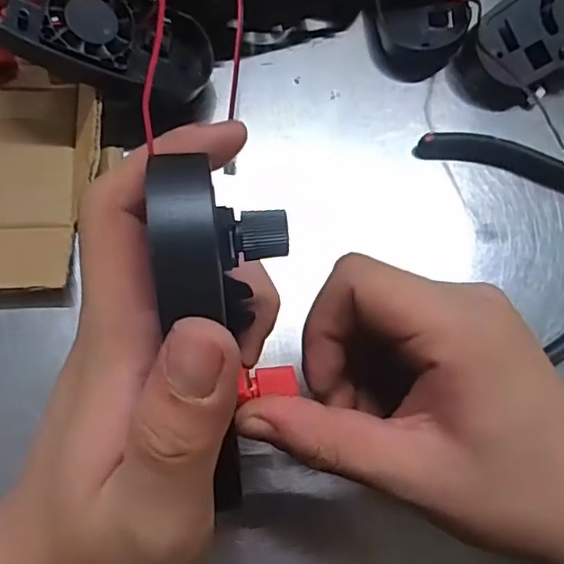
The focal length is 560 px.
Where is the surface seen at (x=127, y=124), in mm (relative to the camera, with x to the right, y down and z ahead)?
(-78, -80, 278)

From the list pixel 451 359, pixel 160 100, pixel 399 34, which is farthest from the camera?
pixel 399 34

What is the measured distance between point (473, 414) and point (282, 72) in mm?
210

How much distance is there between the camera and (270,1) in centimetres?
30.4

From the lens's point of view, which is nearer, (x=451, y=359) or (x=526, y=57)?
(x=451, y=359)

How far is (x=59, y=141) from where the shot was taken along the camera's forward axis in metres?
0.274

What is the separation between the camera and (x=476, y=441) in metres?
0.173

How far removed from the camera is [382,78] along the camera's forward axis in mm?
310

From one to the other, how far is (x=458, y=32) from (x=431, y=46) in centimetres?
1.5

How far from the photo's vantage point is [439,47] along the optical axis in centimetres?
30.6

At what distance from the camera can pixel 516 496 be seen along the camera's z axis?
17.6 centimetres

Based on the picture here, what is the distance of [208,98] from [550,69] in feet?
0.587

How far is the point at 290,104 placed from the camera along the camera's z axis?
29.8cm

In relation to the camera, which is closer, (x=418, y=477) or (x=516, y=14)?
(x=418, y=477)

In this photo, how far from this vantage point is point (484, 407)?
0.172 metres

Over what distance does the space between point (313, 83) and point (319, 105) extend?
0.013 meters

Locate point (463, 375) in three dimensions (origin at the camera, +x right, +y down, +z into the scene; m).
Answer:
(0.054, 0.028, 0.171)

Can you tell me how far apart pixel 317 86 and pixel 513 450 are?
0.210 metres

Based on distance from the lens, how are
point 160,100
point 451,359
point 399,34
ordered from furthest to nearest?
point 399,34 > point 160,100 > point 451,359

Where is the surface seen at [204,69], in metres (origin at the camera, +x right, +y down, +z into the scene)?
(-0.040, -0.110, 0.286)

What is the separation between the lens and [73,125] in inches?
11.00

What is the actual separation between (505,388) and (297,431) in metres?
0.065

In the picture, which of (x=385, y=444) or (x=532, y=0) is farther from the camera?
(x=532, y=0)
